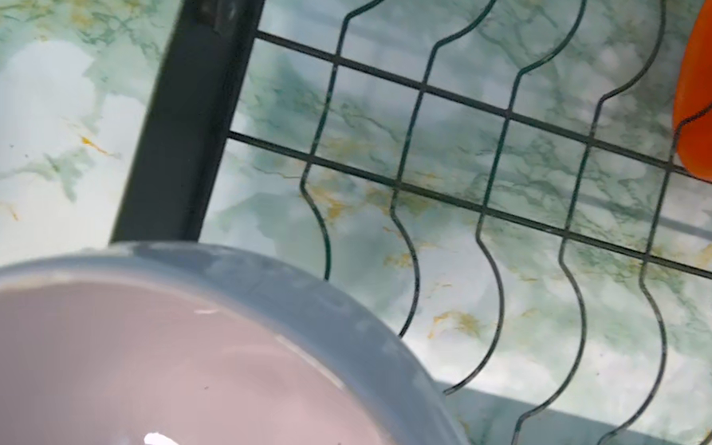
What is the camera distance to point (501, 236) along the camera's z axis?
22.8cm

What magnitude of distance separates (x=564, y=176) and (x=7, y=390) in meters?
0.20

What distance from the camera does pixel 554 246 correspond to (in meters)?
0.23

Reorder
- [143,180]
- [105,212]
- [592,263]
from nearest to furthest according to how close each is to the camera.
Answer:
1. [143,180]
2. [592,263]
3. [105,212]

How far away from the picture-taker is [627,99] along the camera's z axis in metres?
0.23

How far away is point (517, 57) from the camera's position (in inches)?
9.11

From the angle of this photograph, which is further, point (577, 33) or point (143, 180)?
point (577, 33)

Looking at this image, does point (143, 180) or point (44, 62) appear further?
point (44, 62)

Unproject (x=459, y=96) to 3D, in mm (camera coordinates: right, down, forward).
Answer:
(47, -51, 230)

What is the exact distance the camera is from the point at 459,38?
234mm

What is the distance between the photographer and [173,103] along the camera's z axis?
180mm

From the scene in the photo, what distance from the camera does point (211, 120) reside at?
0.20 metres

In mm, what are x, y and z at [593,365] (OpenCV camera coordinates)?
(108, 60, 223)

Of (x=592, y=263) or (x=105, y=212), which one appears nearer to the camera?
(x=592, y=263)

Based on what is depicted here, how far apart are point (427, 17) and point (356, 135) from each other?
2.26 inches

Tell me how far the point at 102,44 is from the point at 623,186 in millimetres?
230

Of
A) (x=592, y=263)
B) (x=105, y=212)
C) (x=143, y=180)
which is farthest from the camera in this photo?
(x=105, y=212)

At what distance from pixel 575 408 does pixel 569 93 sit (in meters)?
0.13

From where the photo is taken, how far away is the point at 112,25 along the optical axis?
0.25 metres

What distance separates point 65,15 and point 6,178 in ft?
0.22

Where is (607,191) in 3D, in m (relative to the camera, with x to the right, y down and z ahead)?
(0.114, -0.013, 0.225)

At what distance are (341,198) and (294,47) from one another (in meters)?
0.06

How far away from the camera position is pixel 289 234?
0.24 m
